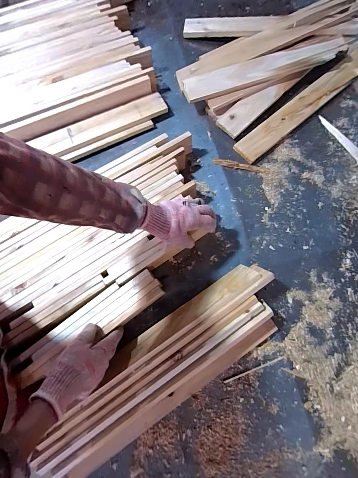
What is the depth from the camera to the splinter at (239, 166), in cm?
63.6
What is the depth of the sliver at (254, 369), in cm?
52.0
